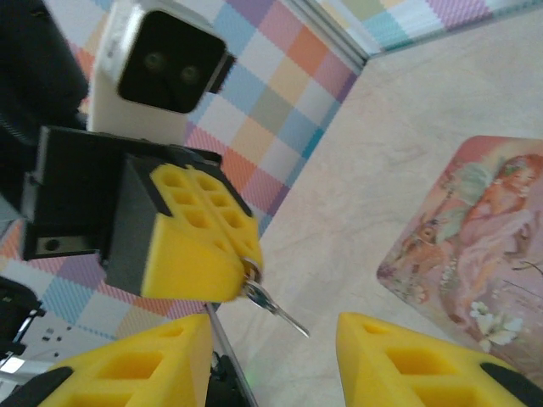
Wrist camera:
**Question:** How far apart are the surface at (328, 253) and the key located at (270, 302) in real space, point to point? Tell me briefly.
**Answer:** That's roughly 0.448 m.

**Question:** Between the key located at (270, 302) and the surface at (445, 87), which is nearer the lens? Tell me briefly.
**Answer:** The key located at (270, 302), it seems.

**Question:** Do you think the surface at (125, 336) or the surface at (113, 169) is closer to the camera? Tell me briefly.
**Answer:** The surface at (113, 169) is nearer.

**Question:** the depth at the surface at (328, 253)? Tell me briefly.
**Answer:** Roughly 0.562 m.

